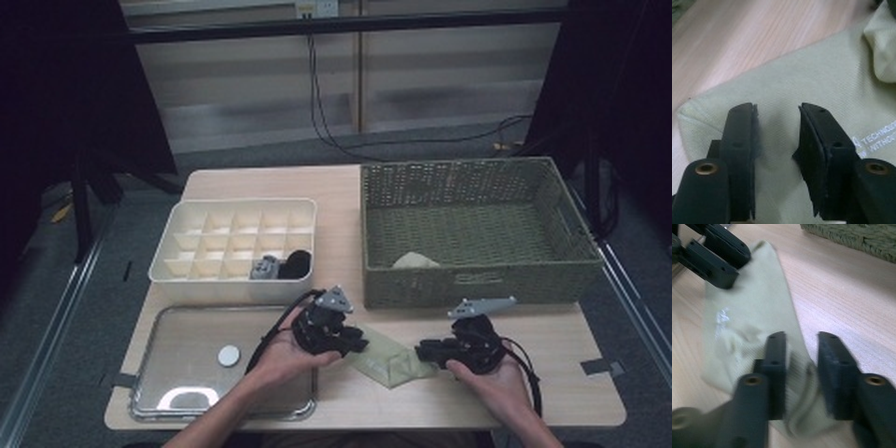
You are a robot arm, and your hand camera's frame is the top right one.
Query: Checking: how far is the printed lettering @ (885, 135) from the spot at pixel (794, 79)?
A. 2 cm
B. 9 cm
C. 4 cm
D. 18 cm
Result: C
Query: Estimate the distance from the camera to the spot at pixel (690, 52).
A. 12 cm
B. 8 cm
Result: A
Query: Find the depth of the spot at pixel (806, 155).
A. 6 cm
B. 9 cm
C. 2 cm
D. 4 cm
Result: B
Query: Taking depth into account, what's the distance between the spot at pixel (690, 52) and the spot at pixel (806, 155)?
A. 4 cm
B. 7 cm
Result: B
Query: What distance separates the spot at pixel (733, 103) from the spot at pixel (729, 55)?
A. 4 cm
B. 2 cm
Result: A
